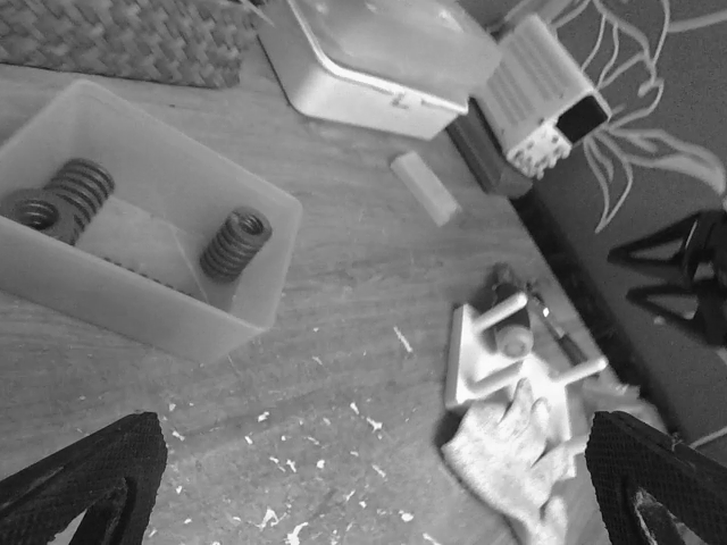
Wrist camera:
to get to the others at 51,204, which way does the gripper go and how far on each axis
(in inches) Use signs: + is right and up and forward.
(-6.2, +0.5, +5.3)

